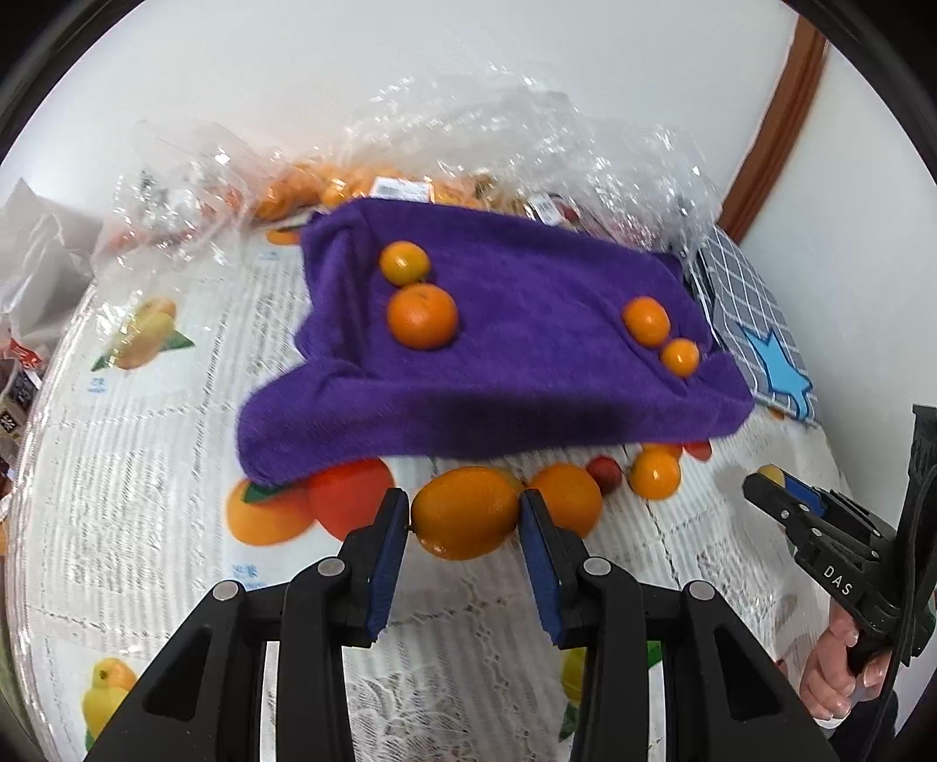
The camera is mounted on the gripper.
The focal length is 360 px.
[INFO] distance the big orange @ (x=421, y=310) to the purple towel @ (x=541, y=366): 9 centimeters
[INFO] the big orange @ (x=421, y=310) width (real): 4 centimeters
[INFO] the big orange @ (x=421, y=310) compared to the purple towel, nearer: The big orange
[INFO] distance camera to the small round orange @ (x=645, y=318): 26 centimeters
